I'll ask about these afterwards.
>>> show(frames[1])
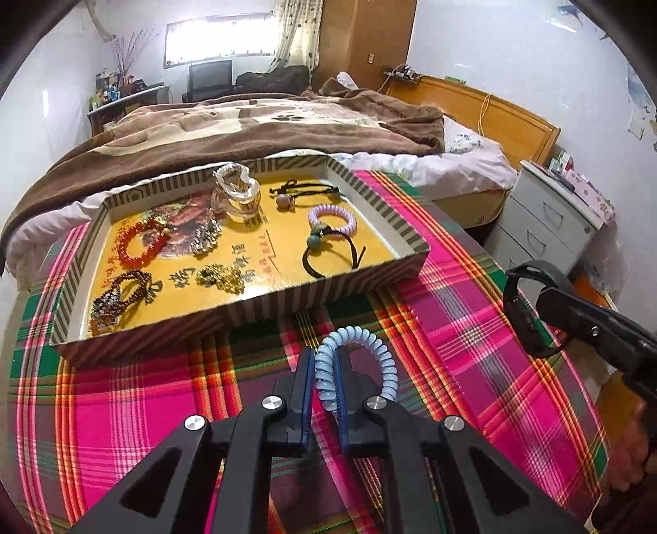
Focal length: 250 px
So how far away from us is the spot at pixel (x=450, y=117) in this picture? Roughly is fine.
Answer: about 1195 mm
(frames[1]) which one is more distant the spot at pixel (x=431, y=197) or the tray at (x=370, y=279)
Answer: the spot at pixel (x=431, y=197)
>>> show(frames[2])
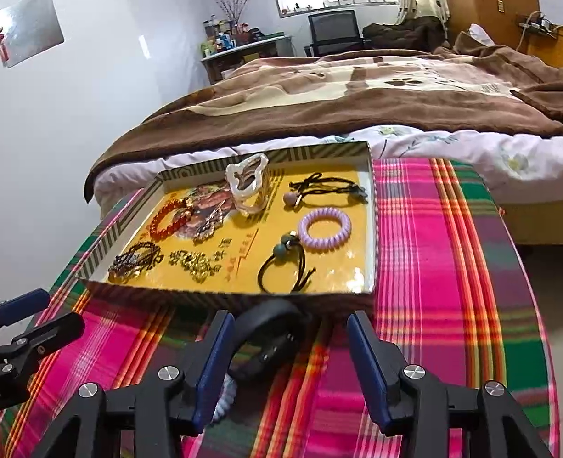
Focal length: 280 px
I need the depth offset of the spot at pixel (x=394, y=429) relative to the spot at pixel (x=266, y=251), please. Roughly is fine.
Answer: about -209 mm
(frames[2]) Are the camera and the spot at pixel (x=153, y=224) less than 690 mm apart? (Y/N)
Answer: Y
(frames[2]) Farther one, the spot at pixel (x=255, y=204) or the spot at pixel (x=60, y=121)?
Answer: the spot at pixel (x=60, y=121)
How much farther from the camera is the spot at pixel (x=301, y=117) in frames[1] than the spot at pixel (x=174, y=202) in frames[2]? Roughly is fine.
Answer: 512 mm
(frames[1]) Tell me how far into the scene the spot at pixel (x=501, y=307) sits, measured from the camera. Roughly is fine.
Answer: about 219 mm
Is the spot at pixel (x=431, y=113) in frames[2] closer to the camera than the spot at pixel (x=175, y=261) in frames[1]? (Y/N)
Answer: N
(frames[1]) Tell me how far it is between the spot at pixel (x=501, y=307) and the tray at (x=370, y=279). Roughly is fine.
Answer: about 155 mm
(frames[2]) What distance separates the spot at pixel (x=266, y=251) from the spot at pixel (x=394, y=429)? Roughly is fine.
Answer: about 217 mm
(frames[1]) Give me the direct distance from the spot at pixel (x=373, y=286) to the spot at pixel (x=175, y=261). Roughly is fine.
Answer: about 179 mm
